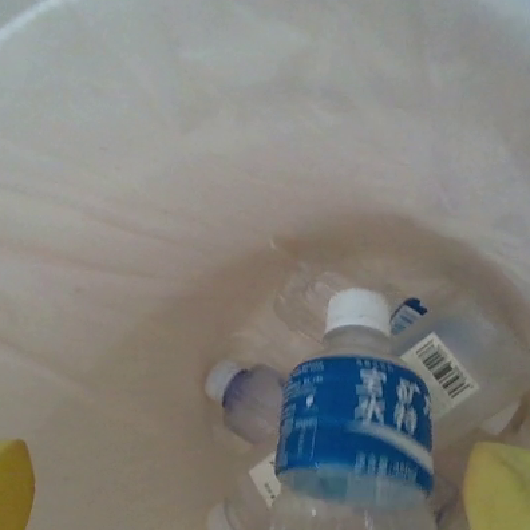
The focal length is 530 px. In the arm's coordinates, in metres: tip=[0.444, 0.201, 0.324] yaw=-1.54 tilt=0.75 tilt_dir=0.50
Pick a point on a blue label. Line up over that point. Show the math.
Blue label: pixel (355, 427)
Where the gripper would land: (364, 422)
Gap right in the image ≈ -0.003 m
Gap up in the image ≈ -0.002 m
Image right, in the arm's axes = (cos(yaw), sin(yaw)) = (cos(-1.54), sin(-1.54)) = (0.031, -1.000)
Image up, in the arm's axes = (-sin(yaw), cos(yaw)) = (1.000, 0.031)
Move = gap right × image right + gap up × image up = -0.003 × (0.031, -1.000) + (-0.002) × (1.000, 0.031) = (-0.002, 0.003) m
Target = tip + move = (0.444, 0.201) + (-0.002, 0.003) = (0.442, 0.204) m
Distance to move = √((-0.002)² + 0.003²) = 0.004 m
Lined up before the move (within 0.02 m)? 0.004 < 0.02, so yes
